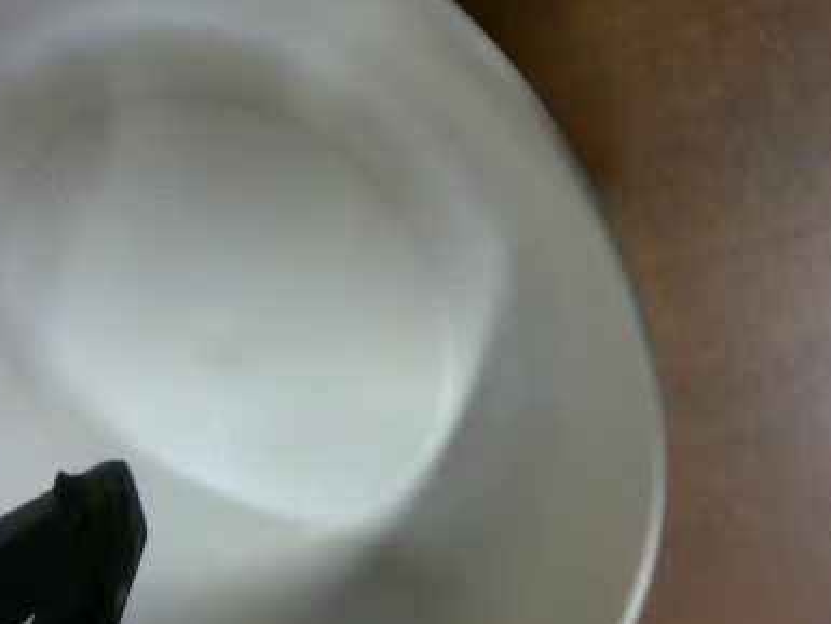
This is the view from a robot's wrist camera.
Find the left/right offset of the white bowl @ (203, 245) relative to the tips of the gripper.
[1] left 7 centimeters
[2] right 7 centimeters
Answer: [1]
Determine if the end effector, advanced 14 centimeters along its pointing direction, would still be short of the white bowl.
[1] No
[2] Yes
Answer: [1]
